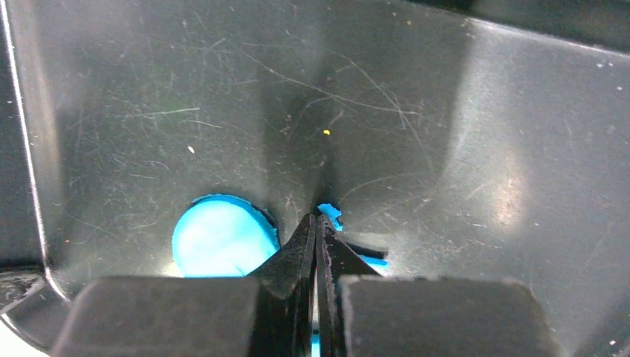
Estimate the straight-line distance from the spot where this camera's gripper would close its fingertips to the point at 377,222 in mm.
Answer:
28

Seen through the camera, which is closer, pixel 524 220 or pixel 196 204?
pixel 524 220

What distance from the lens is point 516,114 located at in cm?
12.3

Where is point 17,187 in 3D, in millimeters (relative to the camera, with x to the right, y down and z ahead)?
(-163, 3, 172)

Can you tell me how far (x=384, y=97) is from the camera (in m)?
0.13

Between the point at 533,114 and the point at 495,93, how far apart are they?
17 millimetres

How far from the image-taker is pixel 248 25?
12.8cm

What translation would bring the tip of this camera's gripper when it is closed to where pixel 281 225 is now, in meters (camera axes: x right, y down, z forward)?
(-0.017, 0.003, 0.011)

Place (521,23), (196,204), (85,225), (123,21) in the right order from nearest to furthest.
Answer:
(521,23) → (123,21) → (196,204) → (85,225)

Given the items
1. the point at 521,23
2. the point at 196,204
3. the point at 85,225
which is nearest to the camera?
the point at 521,23

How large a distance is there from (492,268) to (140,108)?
181mm

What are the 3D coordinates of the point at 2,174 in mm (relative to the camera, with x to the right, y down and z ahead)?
(-163, -4, 164)

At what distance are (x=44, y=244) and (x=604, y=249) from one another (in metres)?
0.30

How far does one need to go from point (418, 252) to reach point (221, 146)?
0.346 feet

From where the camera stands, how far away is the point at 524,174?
130 millimetres

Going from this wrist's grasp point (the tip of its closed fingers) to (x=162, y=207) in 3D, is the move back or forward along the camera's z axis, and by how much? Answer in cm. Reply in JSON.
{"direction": "forward", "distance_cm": 2.0}

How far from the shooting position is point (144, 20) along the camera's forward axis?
0.440 feet

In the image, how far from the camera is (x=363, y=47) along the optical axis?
123 mm

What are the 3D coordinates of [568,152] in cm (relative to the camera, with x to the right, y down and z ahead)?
(9.8, -1.2, 12.4)

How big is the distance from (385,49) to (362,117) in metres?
0.03

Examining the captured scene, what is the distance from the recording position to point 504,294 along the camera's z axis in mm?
33

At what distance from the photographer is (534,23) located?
0.11m

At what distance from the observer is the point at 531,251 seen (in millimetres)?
142

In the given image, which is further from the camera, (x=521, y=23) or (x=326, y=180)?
(x=326, y=180)

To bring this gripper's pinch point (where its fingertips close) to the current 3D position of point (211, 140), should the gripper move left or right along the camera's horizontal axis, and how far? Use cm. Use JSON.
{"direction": "left", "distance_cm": 4.9}

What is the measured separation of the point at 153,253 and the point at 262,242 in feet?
0.24

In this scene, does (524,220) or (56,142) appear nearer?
(524,220)
